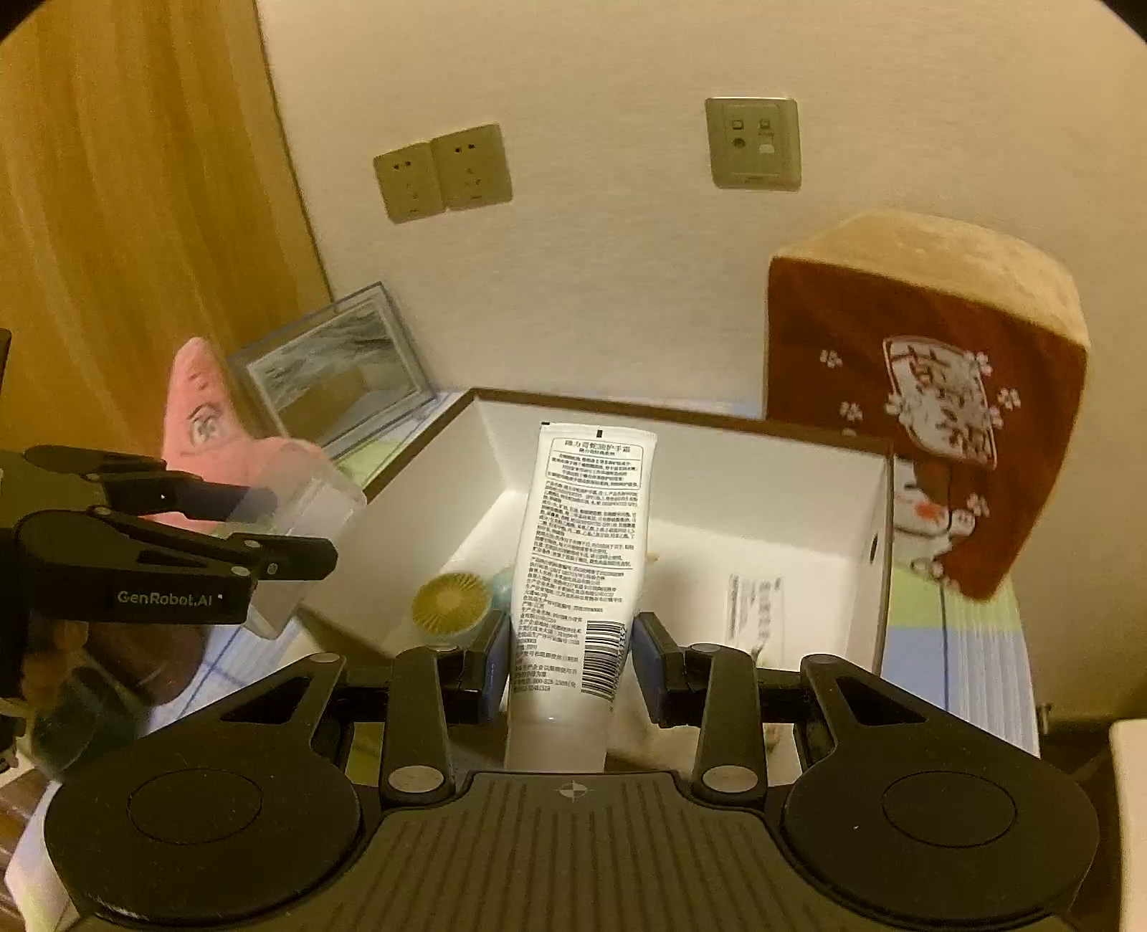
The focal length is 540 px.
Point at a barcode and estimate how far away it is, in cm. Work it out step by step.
Location: (603, 659)
Endpoints: (600, 697), (607, 621)
Size in pixels = sqrt((607 - 600)^2 + (697 - 621)^2) = 76 px
True size ≈ 2.1 cm
Distance from the camera = focal length * true size / size in pixels = 540 * 2.1 / 76 = 14.9 cm
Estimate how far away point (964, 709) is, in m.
0.269
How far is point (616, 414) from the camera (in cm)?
40.0
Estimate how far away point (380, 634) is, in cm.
40.3
